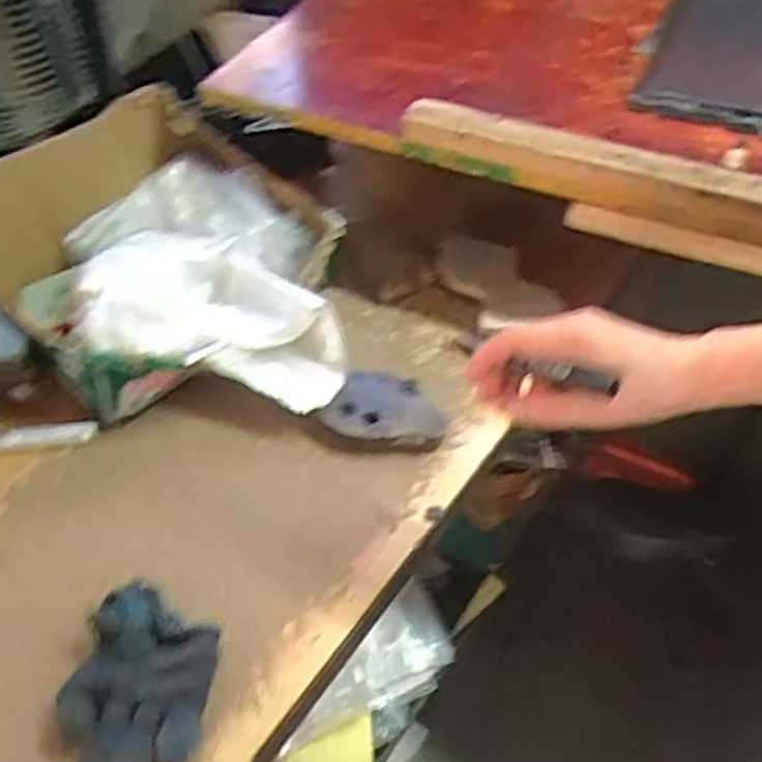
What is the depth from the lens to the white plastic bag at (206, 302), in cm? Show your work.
Opposite edges: (67, 247), (333, 247)
Real size across the view: about 26.1 cm
Apparent size = 333 - 67 = 266 px
Focal length: about 780 px
Distance from the camera = focal length * real size / apparent size = 780 * 26.1 / 266 = 76.5 cm
